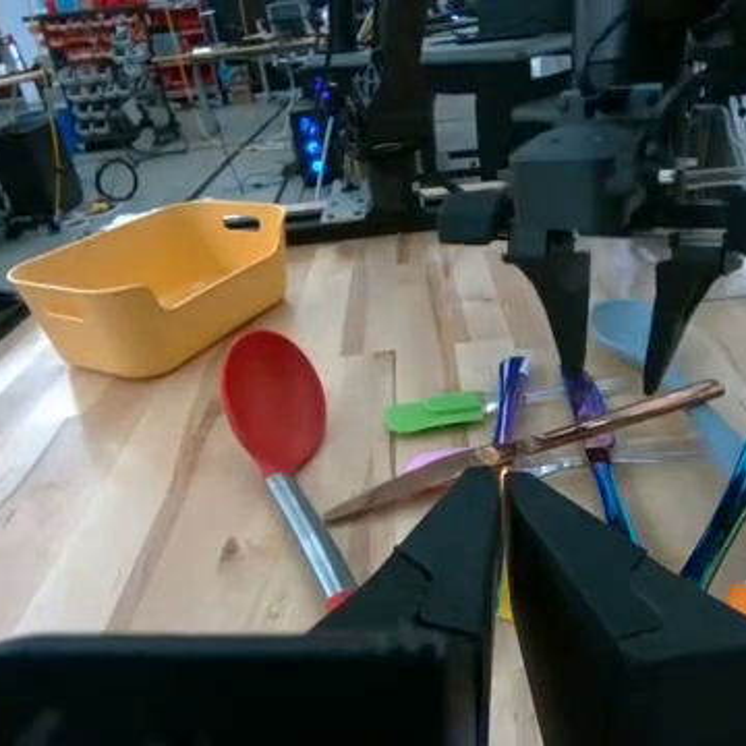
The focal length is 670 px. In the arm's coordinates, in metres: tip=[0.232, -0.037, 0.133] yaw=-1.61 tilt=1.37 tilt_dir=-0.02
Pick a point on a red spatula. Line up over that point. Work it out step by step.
Red spatula: at (280, 407)
Spot straight below the gripper: below the picture
Error right in the picture ≈ -0.110 m
Error up in the picture ≈ 0.227 m
Picture right, in the arm's axes = (cos(yaw), sin(yaw)) = (cos(-1.61), sin(-1.61)) = (-0.039, -0.999)
Picture up, in the arm's axes = (-sin(yaw), cos(yaw)) = (0.999, -0.039)
Move = error right · picture right + error up · picture up = -0.110 · (-0.039, -0.999) + 0.227 · (0.999, -0.039) = (0.231, 0.101) m
New position = tip + move = (0.232, -0.037) + (0.231, 0.101) = (0.463, 0.064) m
Distance to move = √(0.231² + 0.101²) = 0.252 m
Lined up before moving (within 0.02 m)? 0.252 ≥ 0.02, so no
